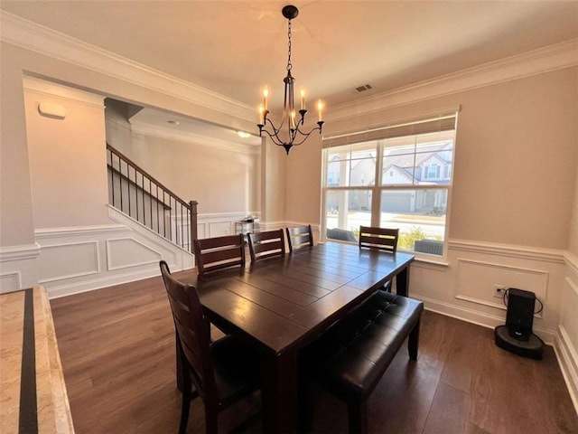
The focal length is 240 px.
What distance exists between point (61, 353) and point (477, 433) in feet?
9.73

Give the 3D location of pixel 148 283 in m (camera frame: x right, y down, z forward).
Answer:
(-2.03, 0.96, 3.50)

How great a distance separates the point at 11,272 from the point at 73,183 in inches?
57.6

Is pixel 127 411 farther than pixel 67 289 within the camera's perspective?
No

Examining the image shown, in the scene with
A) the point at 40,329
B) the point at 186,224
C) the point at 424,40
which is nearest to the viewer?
the point at 40,329

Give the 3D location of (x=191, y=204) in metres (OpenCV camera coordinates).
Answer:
(-1.65, -0.21, 4.11)

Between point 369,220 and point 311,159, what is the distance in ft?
4.29

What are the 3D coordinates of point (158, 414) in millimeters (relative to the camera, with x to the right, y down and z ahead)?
(-793, 1200, 1473)

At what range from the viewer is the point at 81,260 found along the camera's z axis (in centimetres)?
313

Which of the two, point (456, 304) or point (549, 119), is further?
point (456, 304)

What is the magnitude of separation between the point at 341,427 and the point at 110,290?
10.7 feet

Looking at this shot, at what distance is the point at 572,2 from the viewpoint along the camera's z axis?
1.59 m

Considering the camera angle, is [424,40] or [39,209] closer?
[424,40]

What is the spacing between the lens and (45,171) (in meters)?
2.88

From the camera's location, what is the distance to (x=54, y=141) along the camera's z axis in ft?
9.57

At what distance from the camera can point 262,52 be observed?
7.11ft

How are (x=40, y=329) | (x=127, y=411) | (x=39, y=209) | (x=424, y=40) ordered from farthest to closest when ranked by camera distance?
(x=39, y=209)
(x=424, y=40)
(x=127, y=411)
(x=40, y=329)

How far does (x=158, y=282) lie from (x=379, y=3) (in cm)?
396

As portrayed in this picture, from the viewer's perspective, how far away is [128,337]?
2219 mm

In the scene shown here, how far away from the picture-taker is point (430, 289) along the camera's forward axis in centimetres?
281

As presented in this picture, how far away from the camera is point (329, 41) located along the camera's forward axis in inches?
78.8

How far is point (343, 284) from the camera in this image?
1.61 m

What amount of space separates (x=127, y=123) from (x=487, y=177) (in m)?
5.36
